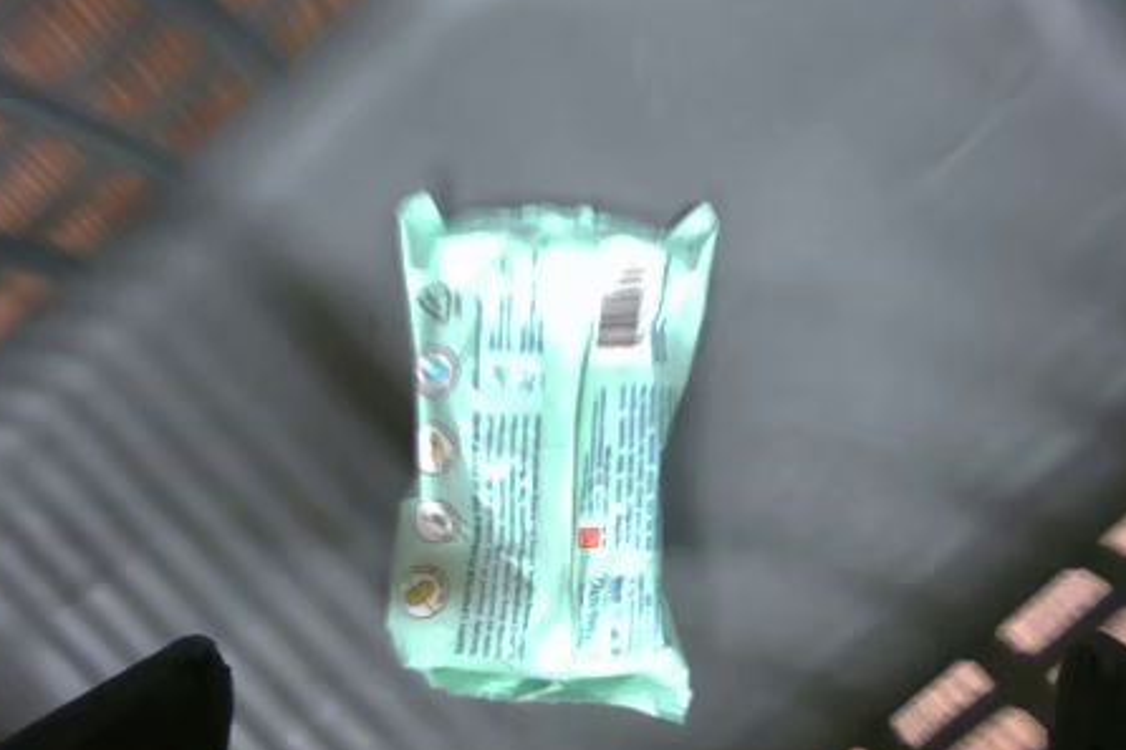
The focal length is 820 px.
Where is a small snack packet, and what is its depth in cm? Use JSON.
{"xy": [556, 291], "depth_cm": 20.5}
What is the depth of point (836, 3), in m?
0.219
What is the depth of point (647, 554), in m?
0.207
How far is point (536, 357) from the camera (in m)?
0.205
